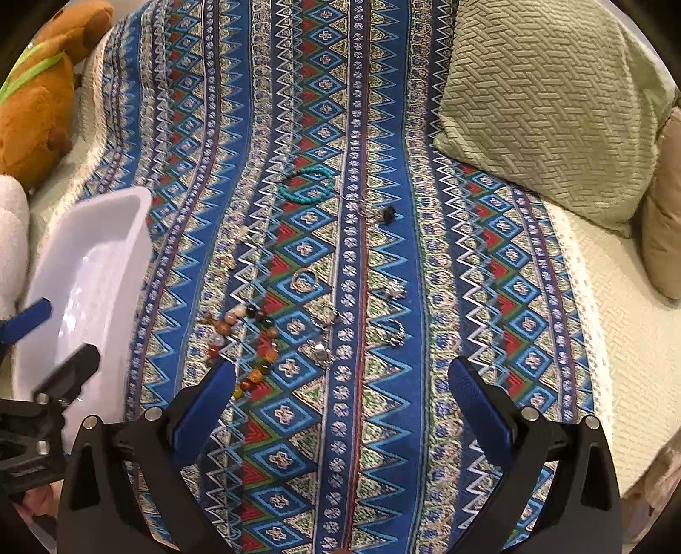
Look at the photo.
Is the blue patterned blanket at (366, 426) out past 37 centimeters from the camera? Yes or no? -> no
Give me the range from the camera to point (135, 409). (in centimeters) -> 18.0
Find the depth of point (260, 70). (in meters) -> 0.258
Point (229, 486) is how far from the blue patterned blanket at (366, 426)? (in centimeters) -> 12.4
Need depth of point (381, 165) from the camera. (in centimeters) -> 29.1
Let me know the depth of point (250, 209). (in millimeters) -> 274
